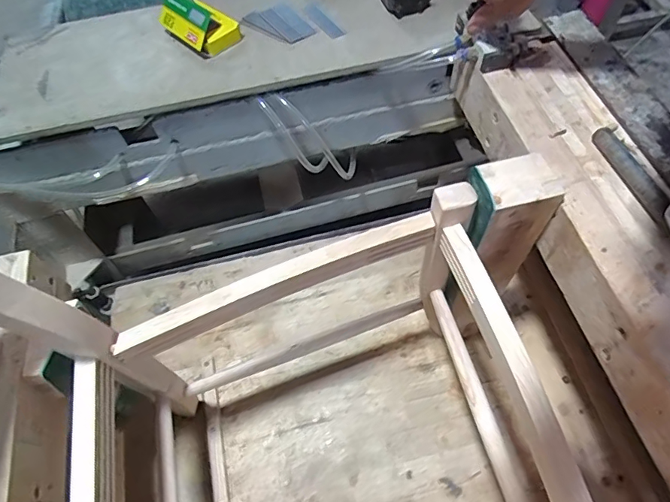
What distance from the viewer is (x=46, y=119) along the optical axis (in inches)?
25.62

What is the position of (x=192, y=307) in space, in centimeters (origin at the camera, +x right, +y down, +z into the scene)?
(-15.5, 6.1, 51.6)

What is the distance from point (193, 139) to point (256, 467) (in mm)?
556

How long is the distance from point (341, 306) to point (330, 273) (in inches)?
15.91

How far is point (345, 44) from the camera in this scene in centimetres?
70.8

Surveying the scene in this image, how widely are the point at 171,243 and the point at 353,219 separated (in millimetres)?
391

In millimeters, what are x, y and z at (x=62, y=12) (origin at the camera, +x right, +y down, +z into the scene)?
(-578, -506, 989)

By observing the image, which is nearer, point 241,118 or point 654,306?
point 654,306

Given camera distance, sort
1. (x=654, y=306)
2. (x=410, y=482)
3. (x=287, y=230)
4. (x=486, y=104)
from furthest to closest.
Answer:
(x=287, y=230), (x=410, y=482), (x=486, y=104), (x=654, y=306)

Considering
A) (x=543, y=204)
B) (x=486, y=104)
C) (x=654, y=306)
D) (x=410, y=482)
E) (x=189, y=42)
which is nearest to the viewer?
(x=654, y=306)

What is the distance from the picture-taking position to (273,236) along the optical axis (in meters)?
1.032

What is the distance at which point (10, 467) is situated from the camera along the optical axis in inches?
17.07

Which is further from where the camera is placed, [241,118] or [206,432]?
[206,432]

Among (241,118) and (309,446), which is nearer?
(241,118)

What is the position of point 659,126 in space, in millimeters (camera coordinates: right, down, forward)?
(393, -151, 567)

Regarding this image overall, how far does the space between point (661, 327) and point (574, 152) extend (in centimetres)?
22.0

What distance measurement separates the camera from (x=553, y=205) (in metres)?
0.523

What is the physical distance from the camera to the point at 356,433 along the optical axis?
83.7 cm

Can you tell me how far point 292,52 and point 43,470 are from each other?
2.000 ft

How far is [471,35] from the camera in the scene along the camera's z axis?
2.054 ft

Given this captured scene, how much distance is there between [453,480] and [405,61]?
66.9 cm

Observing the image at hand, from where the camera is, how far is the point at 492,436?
59.4cm

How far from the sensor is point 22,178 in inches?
27.76
